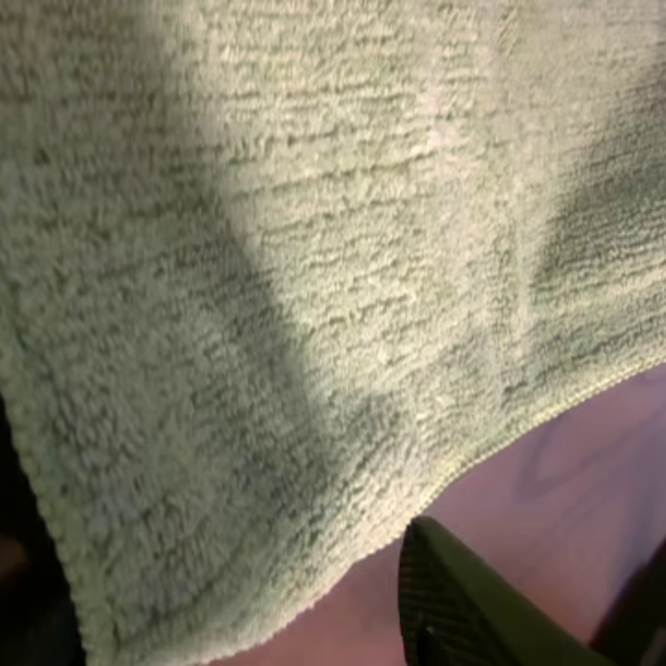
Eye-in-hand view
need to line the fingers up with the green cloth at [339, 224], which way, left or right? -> right
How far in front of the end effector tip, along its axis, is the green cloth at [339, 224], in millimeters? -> 36 millimeters
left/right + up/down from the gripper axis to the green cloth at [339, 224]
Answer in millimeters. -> right 16 millimeters / up 42 millimeters
